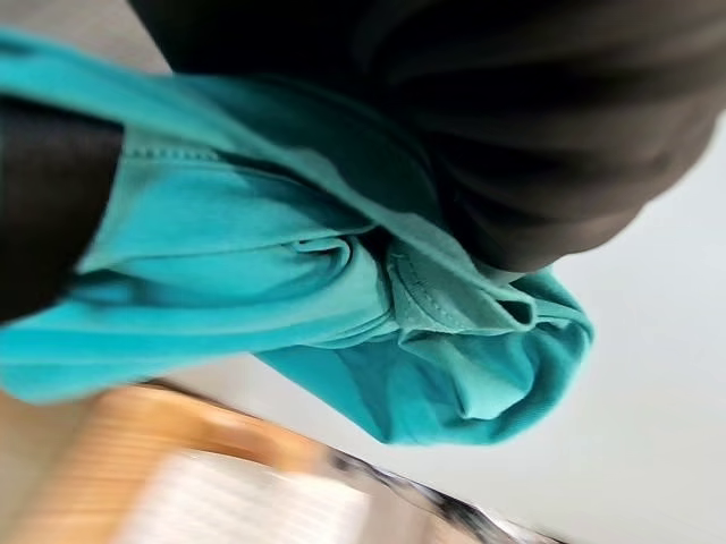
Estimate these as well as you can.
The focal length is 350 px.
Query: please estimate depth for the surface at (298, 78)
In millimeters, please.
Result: 90
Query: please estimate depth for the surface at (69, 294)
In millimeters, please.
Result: 77
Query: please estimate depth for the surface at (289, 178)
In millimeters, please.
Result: 88
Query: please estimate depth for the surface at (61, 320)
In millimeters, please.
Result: 79
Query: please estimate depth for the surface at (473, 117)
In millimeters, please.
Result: 69
